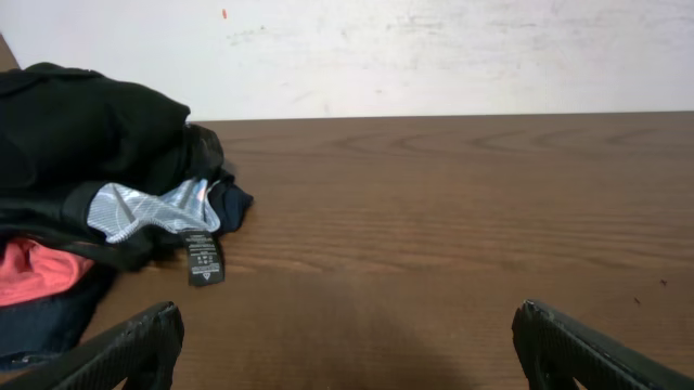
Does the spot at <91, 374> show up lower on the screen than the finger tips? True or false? True
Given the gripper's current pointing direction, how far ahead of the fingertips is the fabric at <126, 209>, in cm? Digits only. 17.4
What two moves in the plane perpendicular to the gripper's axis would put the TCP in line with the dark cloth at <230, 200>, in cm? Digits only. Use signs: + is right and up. [-12.3, -9.3]
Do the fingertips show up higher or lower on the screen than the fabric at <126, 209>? Lower
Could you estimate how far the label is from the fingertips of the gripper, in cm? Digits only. 24.2
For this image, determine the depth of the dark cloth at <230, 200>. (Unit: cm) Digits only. 36.3
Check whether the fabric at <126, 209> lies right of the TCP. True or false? False
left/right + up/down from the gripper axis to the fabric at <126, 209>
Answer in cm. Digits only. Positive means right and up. [-17.8, -6.1]
